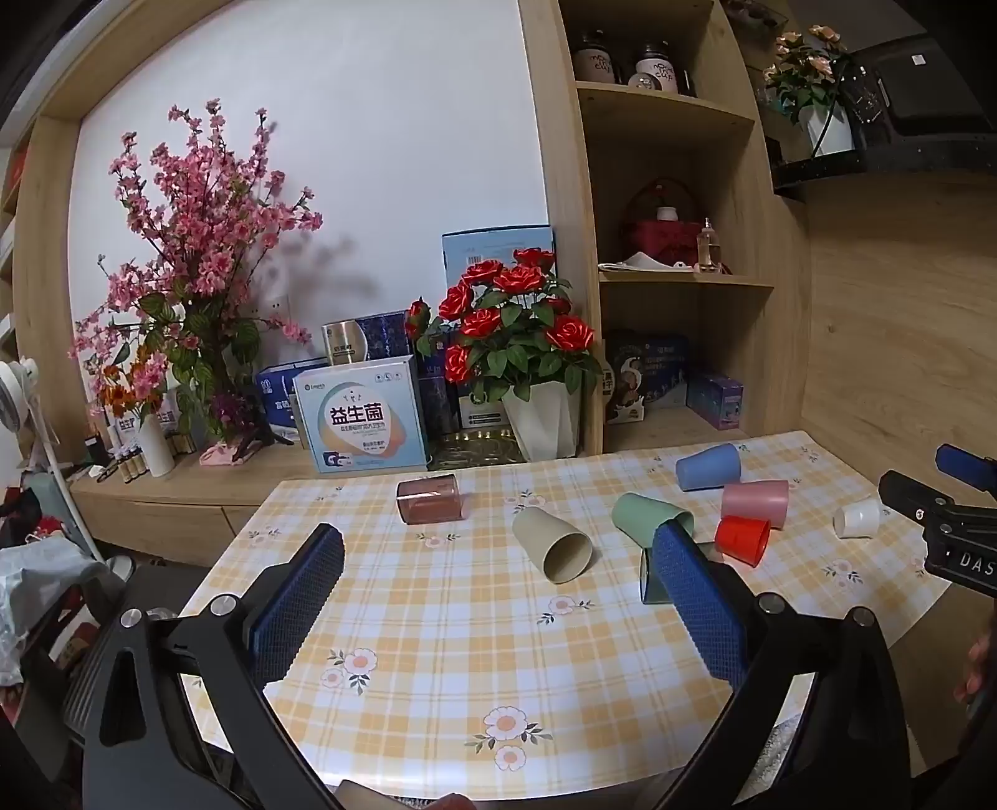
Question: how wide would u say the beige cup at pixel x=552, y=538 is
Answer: 62 mm.

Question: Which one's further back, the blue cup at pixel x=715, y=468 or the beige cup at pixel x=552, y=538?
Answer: The blue cup.

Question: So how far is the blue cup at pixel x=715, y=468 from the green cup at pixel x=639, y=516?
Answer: 200 mm.

